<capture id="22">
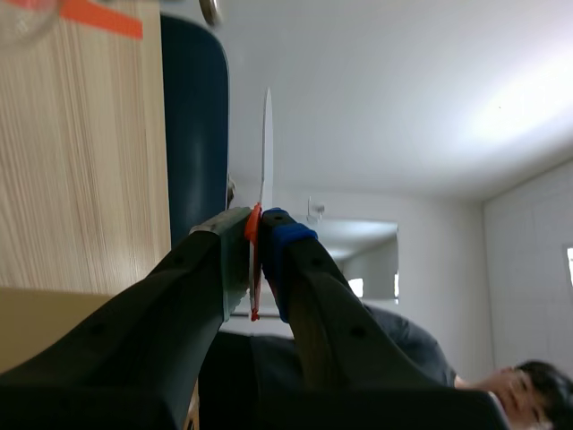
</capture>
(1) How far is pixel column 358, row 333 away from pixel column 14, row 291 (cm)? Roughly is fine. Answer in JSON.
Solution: {"value_cm": 22}
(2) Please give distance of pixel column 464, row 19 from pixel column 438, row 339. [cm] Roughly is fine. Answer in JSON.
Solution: {"value_cm": 224}
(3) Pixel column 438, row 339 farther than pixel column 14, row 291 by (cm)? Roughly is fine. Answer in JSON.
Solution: {"value_cm": 242}
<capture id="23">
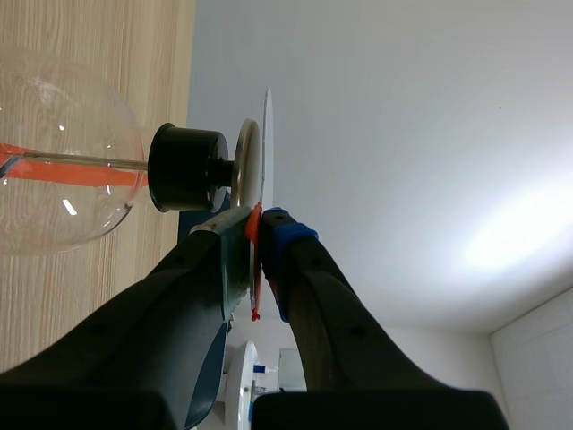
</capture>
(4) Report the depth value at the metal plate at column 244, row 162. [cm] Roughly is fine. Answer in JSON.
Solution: {"value_cm": 14}
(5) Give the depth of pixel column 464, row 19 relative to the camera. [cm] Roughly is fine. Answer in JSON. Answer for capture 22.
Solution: {"value_cm": 117}
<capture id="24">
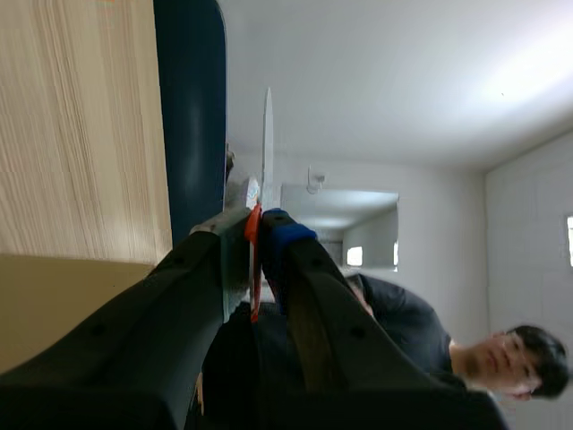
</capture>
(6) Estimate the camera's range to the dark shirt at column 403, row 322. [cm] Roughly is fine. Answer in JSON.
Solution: {"value_cm": 101}
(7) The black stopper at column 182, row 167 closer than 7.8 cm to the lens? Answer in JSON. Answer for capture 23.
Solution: {"value": false}
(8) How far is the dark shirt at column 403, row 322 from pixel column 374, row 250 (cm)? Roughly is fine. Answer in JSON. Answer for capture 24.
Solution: {"value_cm": 201}
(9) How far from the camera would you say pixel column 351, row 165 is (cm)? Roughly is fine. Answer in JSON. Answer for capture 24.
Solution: {"value_cm": 281}
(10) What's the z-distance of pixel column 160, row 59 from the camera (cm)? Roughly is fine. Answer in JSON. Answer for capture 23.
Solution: {"value_cm": 41}
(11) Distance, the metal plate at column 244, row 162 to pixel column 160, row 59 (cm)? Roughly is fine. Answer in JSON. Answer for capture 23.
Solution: {"value_cm": 34}
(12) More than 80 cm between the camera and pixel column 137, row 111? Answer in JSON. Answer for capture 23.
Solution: {"value": false}
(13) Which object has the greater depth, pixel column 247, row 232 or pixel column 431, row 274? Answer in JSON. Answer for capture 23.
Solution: {"value": "pixel column 431, row 274"}
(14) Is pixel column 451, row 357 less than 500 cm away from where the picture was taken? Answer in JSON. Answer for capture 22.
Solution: {"value": true}
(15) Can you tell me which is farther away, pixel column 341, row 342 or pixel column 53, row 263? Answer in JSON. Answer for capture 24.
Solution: {"value": "pixel column 53, row 263"}
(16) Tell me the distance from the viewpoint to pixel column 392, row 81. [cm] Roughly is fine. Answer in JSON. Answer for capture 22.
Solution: {"value_cm": 150}
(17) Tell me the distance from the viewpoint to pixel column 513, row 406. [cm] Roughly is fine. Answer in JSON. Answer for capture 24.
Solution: {"value_cm": 235}
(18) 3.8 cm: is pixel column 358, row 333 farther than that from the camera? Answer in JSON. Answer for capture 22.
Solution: {"value": true}
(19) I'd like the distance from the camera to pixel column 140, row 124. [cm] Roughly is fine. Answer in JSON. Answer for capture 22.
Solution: {"value_cm": 41}
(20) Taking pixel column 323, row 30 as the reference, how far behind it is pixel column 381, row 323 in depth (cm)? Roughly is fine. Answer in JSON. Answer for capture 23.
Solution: {"value_cm": 174}
